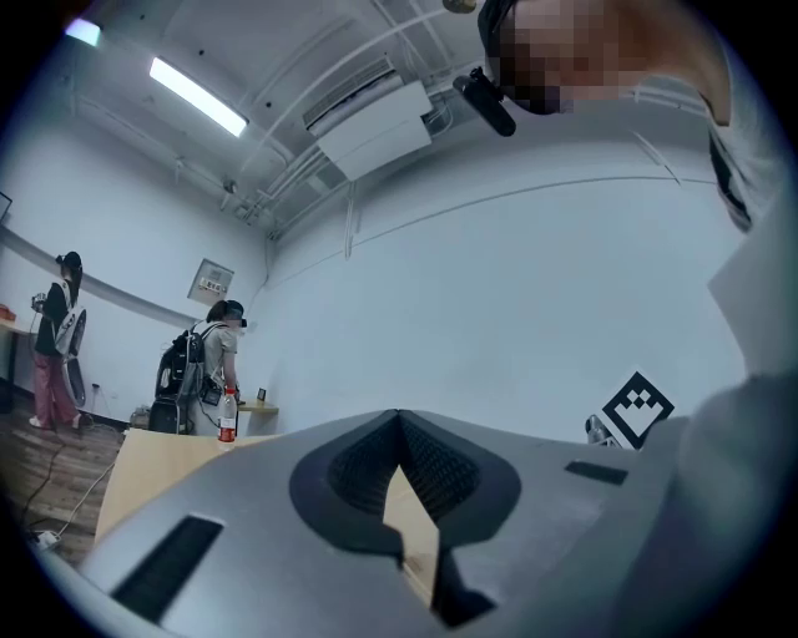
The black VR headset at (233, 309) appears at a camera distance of 1.186 metres.
